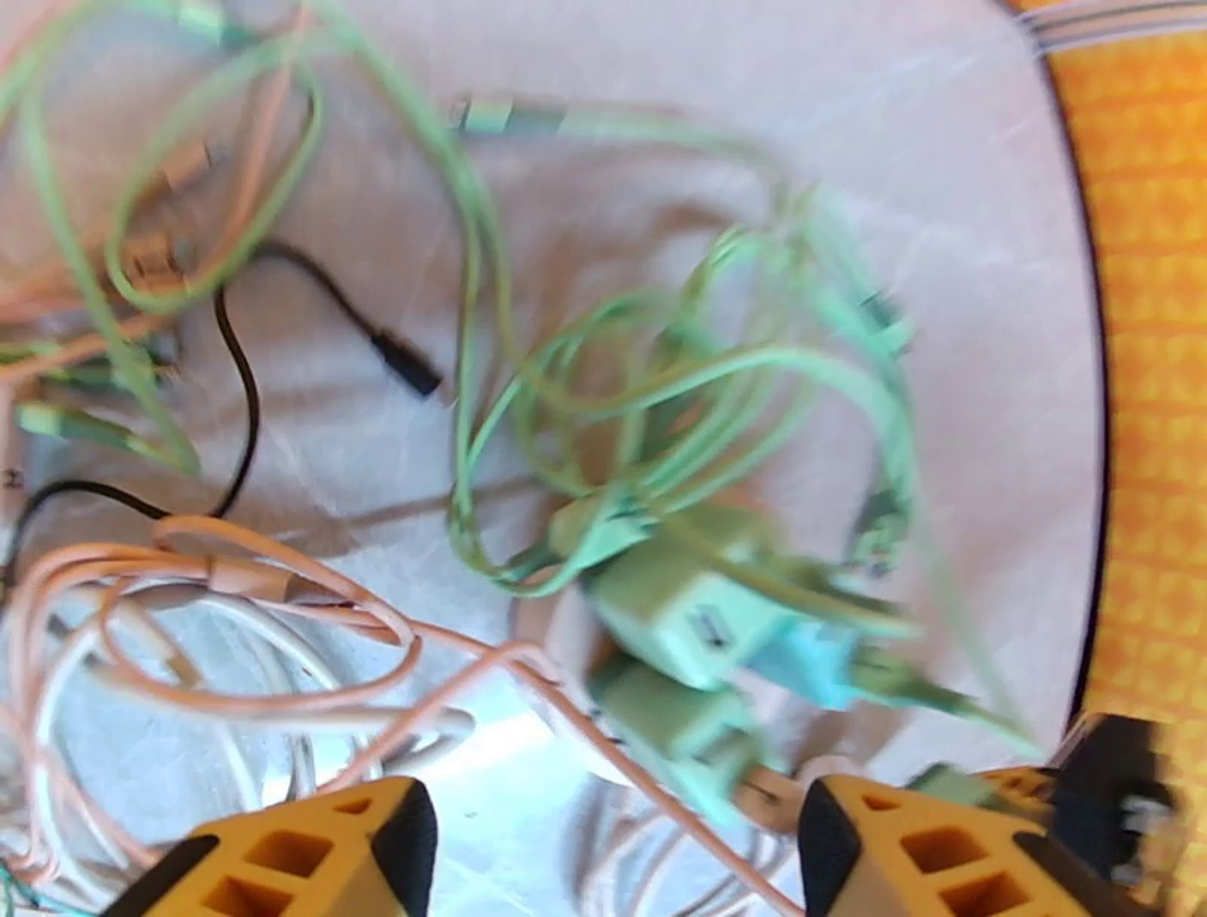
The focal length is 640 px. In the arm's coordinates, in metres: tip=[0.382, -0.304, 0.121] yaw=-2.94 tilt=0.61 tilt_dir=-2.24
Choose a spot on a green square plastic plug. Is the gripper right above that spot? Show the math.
Green square plastic plug: at (697, 739)
Going straight down, the gripper lands at: (446, 611)
Error right in the picture ≈ 0.039 m
Error up in the picture ≈ -0.017 m
Picture right, in the arm's axes = (cos(yaw), sin(yaw)) = (cos(-2.94), sin(-2.94)) = (-0.980, -0.200)
Picture up, in the arm's axes = (-sin(yaw), cos(yaw)) = (0.200, -0.980)
Move = error right × picture right + error up × picture up = 0.039 × (-0.980, -0.200) + (-0.017) × (0.200, -0.980) = (-0.042, 0.009) m
Goal = tip + move = (0.382, -0.304) + (-0.042, 0.009) = (0.340, -0.295) m
Length of the move = √((-0.042)² + 0.009²) = 0.043 m
Lined up (within 0.02 m)? 0.043 ≥ 0.02, so no
